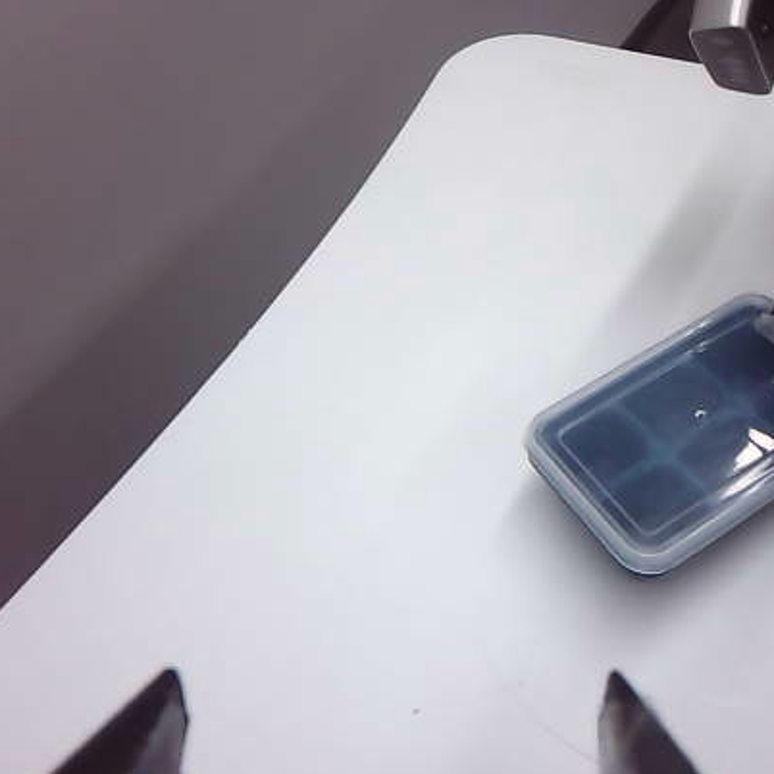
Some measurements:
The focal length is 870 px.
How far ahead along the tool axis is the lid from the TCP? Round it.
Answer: 17 cm
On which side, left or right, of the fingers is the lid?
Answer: Right
